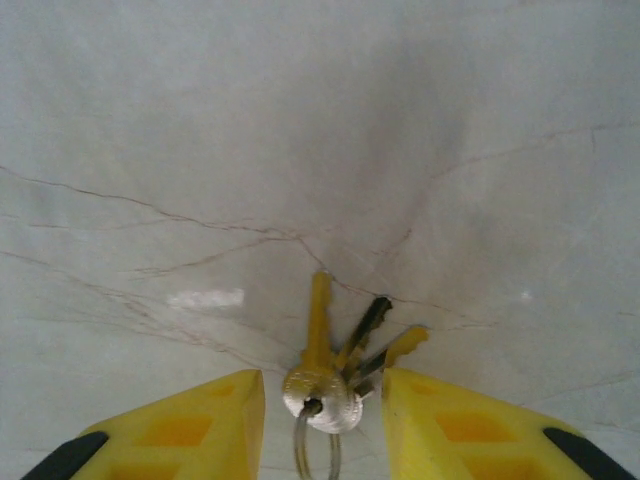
Estimate depth: the key @ 320,335. Measure in inches.
Answer: 3.7
Can you tell me whether the spot at 152,340 or the spot at 462,21 is closer to the camera?
Answer: spot at 462,21
Depth estimate for the tabletop @ 301,121, please. Measure in inches.
Answer: 3.1
From where this photo was taken, how far away is the spot at 224,137, in inches?
Answer: 3.3
Camera-to-spot at 513,314 range, in inches?
Answer: 3.3
how far away is the spot at 467,381 from the camera in this shot
Measure in inches.
Answer: 3.6
